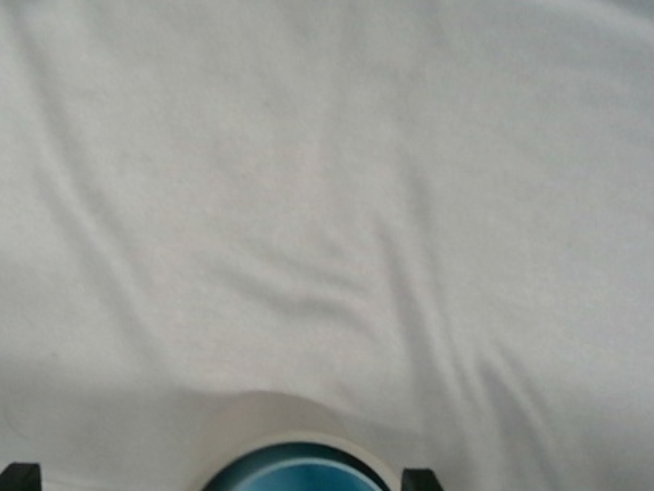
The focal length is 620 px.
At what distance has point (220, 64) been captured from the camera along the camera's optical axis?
11.89 inches

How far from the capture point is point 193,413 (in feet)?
0.970

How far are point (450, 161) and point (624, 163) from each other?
95mm

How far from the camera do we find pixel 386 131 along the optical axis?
0.318 meters

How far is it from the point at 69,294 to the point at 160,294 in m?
0.043

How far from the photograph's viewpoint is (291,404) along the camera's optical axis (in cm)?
30.4

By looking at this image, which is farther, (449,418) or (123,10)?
(449,418)

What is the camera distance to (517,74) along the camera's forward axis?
0.333m

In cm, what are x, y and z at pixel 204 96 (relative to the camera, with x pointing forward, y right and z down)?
(30.0, -6.0, -7.3)

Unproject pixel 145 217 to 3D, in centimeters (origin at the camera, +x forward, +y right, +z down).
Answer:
(29.3, -8.8, -1.4)

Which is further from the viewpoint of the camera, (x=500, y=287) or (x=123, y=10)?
(x=500, y=287)

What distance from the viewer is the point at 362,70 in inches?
12.45

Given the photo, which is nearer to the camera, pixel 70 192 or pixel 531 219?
pixel 70 192

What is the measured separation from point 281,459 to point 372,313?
11.1 cm

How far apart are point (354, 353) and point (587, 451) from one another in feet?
0.449

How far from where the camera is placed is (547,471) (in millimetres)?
332

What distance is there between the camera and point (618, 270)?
34.2 cm

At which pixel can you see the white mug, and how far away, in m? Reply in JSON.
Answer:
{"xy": [273, 416], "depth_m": 0.299}
